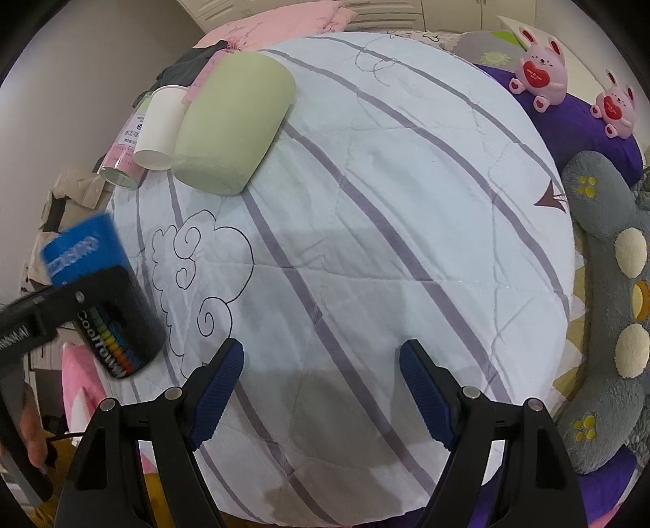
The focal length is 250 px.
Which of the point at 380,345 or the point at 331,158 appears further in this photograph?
the point at 331,158

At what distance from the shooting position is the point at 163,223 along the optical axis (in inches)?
8.08

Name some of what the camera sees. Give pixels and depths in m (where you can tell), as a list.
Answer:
- cover [366,244]: 0.137 m
- grey cushion [609,325]

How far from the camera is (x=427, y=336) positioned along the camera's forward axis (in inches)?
4.53

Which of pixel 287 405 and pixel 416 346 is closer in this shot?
pixel 416 346

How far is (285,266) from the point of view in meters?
0.149

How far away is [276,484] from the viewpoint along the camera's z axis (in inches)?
4.61

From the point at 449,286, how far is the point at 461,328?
0.074 feet

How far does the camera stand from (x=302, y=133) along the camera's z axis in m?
0.174

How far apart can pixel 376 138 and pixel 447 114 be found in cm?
6.1

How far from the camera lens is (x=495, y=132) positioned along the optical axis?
0.123 m

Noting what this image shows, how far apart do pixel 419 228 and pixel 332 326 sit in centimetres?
7.1

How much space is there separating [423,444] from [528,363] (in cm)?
7.1

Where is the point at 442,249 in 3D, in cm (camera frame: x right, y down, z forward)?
(6.5, -1.5, 12.2)

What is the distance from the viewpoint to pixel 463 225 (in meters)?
0.121

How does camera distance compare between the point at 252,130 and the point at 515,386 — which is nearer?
the point at 515,386

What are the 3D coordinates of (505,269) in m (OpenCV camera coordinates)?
(0.100, -0.004, 0.108)

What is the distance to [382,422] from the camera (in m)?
0.111
